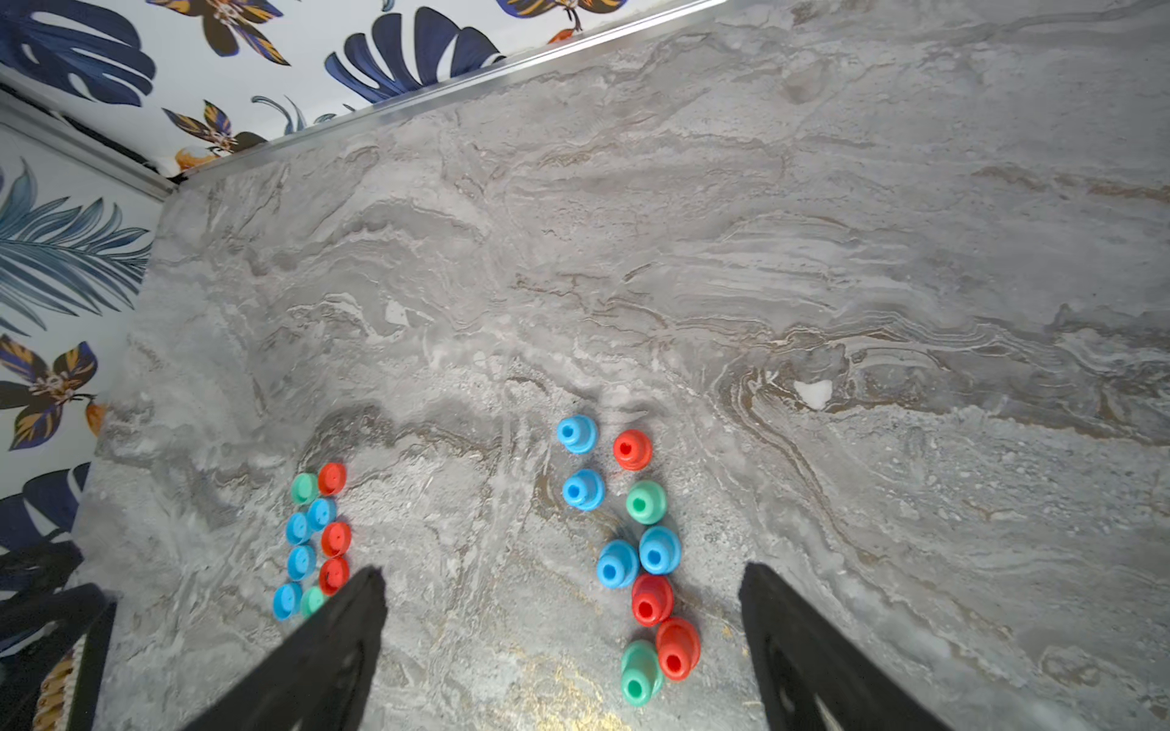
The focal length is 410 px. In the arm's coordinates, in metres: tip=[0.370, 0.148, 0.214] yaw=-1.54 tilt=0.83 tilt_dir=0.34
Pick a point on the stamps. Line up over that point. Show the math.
Stamps: pixel (617, 561)
Where the gripper would land: (660, 535)
Offset right in the picture ≈ -0.025 m
Offset up in the picture ≈ -0.014 m
Picture right, in the arm's axes = (cos(yaw), sin(yaw)) = (cos(-1.54), sin(-1.54)) = (0.031, -1.000)
Picture up, in the arm's axes = (-sin(yaw), cos(yaw)) = (1.000, 0.031)
Move = offset right * picture right + offset up * picture up = -0.025 * (0.031, -1.000) + (-0.014) * (1.000, 0.031) = (-0.015, 0.025) m
Goal = tip + move = (0.370, 0.148) + (-0.015, 0.025) = (0.355, 0.173) m
Length of the move = sqrt((-0.015)^2 + 0.025^2) = 0.029 m
Lined up already (within 0.02 m)? 0.029 >= 0.02, so no
